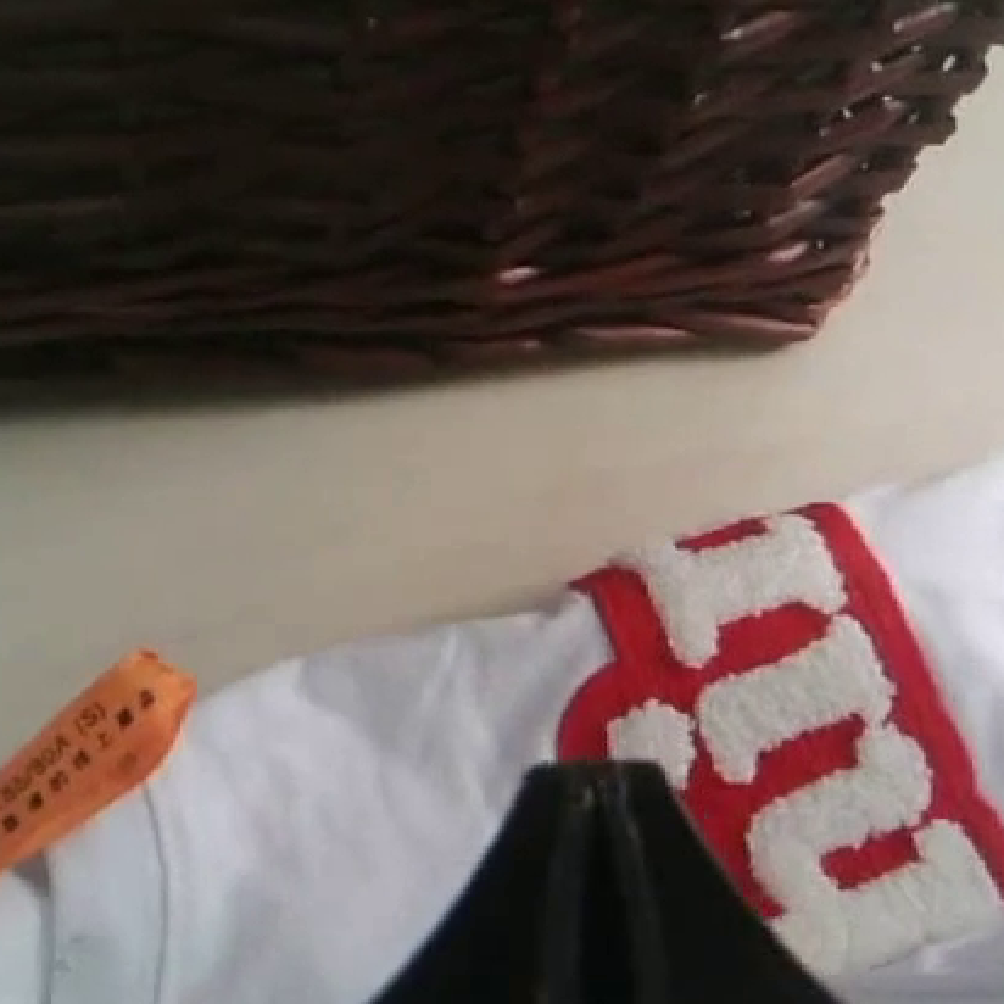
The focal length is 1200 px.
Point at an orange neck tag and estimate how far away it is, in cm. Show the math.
Pixel: (57, 773)
Opposite edges: (22, 749), (84, 821)
Size in pixels = √((84 - 22)² + (821 - 749)²) = 95 px
True size ≈ 1.7 cm
Depth = focal length · true size / size in pixels = 1200 · 1.7 / 95 = 21.5 cm
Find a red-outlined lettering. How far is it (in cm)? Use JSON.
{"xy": [810, 734], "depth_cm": 25.6}
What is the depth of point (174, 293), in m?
0.263
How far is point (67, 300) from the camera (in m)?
0.253
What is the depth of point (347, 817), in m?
0.239
